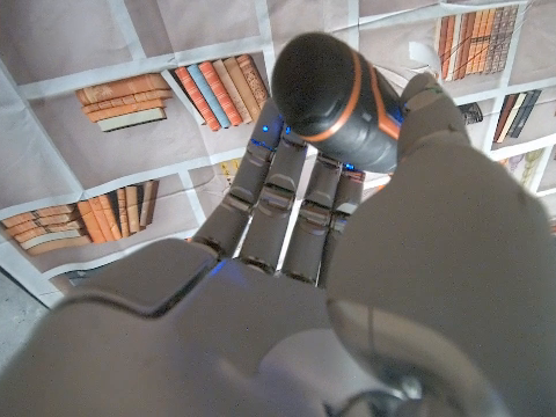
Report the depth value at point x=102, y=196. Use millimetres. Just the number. 525
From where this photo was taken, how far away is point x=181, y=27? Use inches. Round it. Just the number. 16
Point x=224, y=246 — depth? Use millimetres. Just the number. 104
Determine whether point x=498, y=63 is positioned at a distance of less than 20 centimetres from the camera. nope
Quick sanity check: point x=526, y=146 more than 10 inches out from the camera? yep
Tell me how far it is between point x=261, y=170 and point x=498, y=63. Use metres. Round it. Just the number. 0.66
